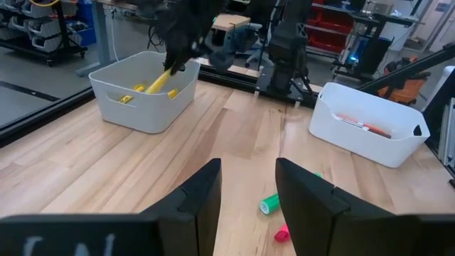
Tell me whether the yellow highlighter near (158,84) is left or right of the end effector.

Left

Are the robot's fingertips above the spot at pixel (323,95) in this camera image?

No

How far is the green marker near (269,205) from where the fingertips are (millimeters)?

210 millimetres

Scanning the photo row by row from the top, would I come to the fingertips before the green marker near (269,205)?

Yes

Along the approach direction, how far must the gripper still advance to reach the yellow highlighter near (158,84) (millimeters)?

341 millimetres

